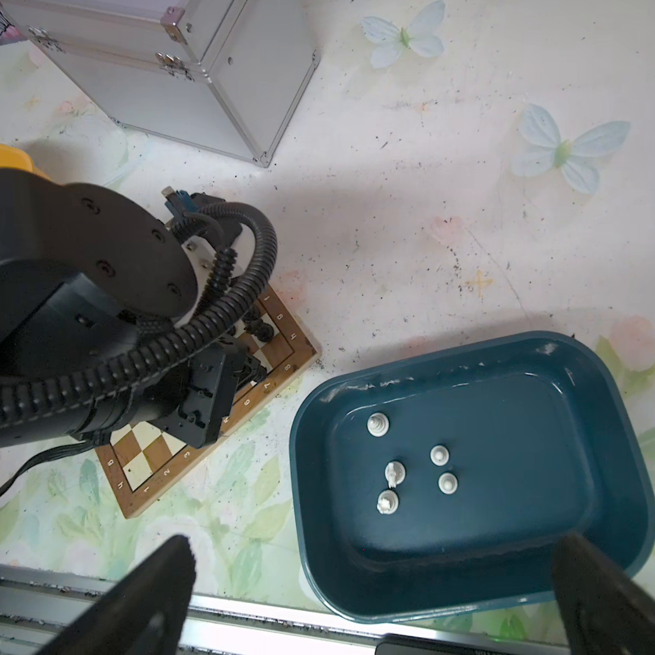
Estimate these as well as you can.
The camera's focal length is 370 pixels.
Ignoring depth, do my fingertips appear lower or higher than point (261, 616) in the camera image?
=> Higher.
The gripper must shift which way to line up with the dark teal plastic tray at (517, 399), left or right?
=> Right.
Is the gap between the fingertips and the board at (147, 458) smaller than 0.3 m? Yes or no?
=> No.
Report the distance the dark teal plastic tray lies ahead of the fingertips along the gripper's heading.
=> 0.208 m.
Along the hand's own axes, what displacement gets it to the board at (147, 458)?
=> 0.222 m to the left; 0.174 m down; 0.222 m forward.
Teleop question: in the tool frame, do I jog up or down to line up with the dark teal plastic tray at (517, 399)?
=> Down.
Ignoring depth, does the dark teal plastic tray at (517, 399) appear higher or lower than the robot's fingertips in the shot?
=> Higher.
